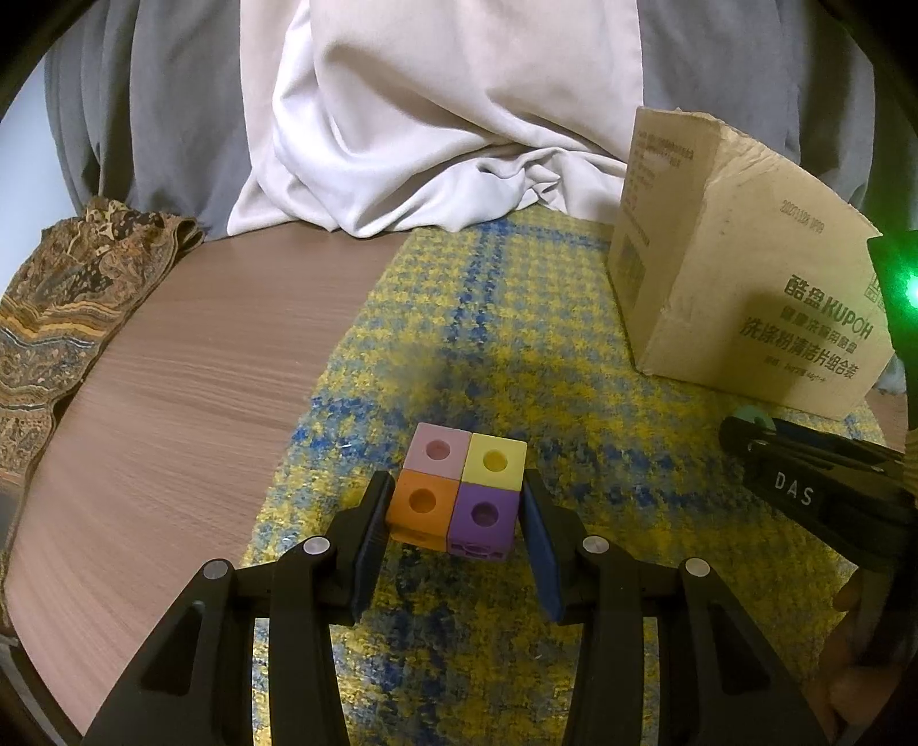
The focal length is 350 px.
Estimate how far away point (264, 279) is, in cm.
28.3
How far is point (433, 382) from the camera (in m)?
0.189
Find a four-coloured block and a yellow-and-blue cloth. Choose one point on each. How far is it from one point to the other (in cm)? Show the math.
Four-coloured block: at (482, 524), depth ≈ 10.1 cm
Yellow-and-blue cloth: at (492, 327), depth ≈ 22.2 cm
Offset across the image ≈ 8.1 cm
Depth offset = 22.2 − 10.1 = 12.1 cm
Total distance = √(offset across the image² + depth offset²) = √(8.1² + 12.1²) = 14.6 cm
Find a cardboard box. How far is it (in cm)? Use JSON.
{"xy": [744, 280], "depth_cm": 12.8}
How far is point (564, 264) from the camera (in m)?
0.286
